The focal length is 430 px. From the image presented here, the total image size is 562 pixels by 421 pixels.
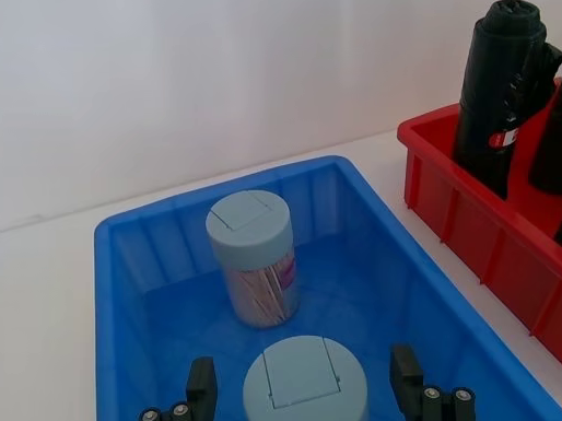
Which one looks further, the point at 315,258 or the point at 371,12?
the point at 371,12

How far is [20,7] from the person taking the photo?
0.30 metres

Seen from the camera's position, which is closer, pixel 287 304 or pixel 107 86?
pixel 287 304

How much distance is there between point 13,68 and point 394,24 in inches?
12.33

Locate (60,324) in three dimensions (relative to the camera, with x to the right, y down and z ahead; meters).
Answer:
(-0.158, 0.082, 0.307)

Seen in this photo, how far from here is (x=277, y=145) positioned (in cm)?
42.8

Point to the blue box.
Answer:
(153, 260)

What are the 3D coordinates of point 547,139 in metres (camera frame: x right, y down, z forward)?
(0.207, -0.055, 0.332)

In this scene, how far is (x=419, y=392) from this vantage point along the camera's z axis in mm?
156

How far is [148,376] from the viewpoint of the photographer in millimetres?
241

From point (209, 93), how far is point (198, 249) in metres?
0.15

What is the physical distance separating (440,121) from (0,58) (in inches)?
12.88

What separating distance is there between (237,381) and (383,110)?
12.14 inches

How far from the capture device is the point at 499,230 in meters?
0.26

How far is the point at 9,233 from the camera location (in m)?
0.38

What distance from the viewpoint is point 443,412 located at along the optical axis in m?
0.15

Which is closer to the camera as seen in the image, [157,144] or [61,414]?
[61,414]

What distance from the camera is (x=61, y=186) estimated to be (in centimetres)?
38.0
